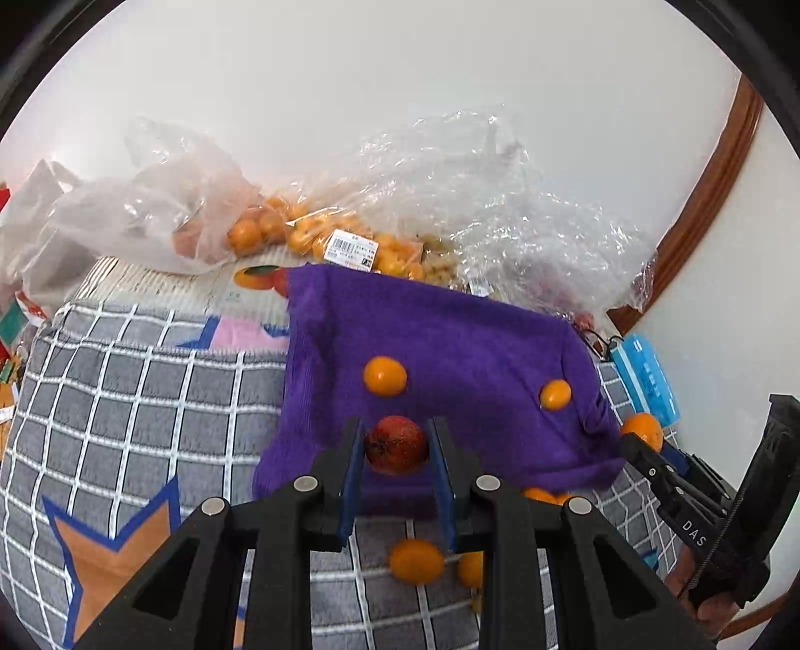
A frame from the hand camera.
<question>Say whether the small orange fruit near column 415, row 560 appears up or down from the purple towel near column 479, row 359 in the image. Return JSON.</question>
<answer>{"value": "down"}</answer>
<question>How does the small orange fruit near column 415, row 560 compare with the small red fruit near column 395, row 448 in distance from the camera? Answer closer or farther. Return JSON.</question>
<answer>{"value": "farther"}</answer>
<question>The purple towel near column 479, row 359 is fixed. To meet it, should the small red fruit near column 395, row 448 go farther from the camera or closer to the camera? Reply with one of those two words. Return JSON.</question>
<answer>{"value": "farther"}</answer>
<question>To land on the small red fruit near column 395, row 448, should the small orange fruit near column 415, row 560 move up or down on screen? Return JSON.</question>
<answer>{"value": "up"}</answer>
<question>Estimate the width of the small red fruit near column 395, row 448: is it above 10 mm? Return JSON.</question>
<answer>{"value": true}</answer>
